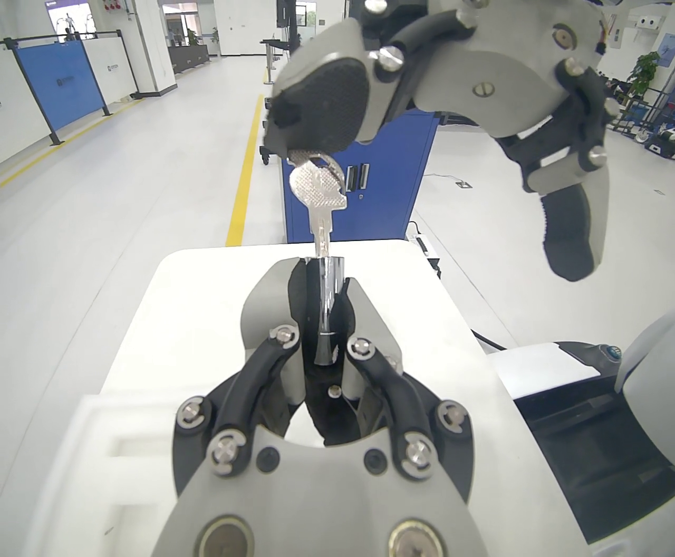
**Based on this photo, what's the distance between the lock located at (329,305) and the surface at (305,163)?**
Approx. 2.5 inches.

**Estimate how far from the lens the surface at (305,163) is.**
Approx. 4.2 inches.

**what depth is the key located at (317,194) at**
Approx. 4.4 inches.

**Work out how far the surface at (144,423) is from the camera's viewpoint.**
Approx. 11.8 inches.

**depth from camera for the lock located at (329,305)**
Approx. 4.3 inches.

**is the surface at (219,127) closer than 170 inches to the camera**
Yep.

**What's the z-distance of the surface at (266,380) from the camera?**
Approx. 3.0 inches.

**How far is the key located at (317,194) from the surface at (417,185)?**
Approx. 47.0 inches.

